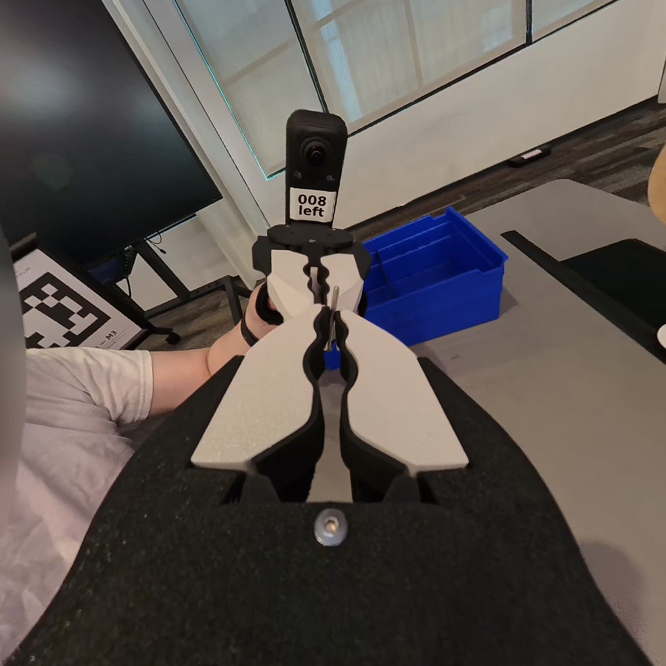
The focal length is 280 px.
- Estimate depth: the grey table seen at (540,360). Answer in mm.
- 330 mm.
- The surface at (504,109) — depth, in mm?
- Depth: 2257 mm.
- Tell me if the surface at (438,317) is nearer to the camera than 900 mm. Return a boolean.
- True
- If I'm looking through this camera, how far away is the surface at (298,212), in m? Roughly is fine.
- About 0.25 m from the camera.
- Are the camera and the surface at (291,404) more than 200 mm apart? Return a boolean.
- False
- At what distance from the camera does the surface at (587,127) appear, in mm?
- Roughly 2408 mm.
